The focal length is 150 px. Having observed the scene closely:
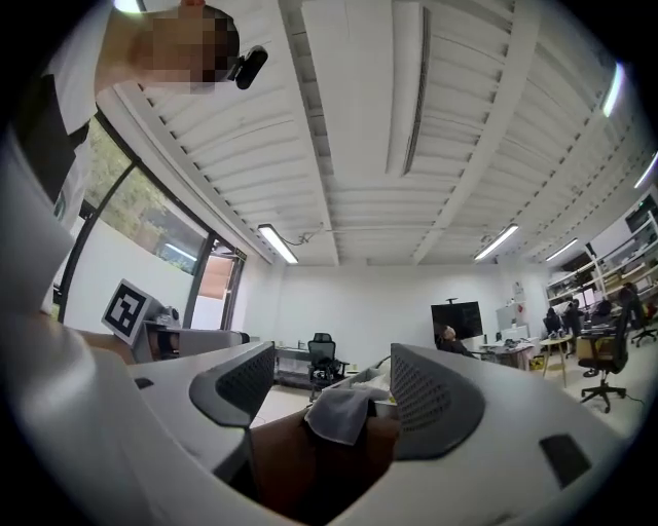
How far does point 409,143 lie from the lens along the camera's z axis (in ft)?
3.191

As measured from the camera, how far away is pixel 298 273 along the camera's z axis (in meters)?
3.745

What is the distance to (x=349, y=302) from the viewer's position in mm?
3327

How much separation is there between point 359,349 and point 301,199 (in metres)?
2.966

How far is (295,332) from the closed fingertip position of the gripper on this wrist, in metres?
3.493

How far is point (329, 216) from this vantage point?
2.112m

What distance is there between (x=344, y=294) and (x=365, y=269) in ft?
2.506

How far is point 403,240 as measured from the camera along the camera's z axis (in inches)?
113.65

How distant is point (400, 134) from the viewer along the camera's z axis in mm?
928

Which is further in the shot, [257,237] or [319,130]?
[257,237]

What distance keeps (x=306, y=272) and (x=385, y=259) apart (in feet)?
6.329

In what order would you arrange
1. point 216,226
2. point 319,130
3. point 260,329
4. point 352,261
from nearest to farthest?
point 319,130
point 216,226
point 260,329
point 352,261

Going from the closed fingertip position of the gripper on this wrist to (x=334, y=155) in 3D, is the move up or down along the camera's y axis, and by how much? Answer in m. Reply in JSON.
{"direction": "up", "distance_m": 0.984}

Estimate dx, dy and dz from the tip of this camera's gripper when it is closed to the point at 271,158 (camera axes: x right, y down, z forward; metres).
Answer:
(-0.657, -1.244, 1.379)

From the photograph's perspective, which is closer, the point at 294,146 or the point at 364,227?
the point at 294,146

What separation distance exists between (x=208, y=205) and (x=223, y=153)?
872 mm

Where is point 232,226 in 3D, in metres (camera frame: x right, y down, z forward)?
(-1.661, -0.642, 2.333)

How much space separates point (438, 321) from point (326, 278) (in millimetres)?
2495

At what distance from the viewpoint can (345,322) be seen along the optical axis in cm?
316.7

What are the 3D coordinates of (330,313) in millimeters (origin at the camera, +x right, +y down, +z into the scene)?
(-10, 1077, 3272)

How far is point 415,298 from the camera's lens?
3.178 metres

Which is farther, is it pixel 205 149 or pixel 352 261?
pixel 352 261

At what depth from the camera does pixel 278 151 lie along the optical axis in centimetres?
141.1

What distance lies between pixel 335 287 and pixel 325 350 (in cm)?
140.0

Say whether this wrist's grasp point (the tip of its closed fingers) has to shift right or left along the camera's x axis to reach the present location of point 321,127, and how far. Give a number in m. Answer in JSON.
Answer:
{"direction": "left", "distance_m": 0.085}

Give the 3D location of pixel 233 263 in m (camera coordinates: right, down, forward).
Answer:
(-2.079, -0.018, 3.005)

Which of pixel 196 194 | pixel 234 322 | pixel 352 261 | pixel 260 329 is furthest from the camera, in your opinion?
pixel 352 261
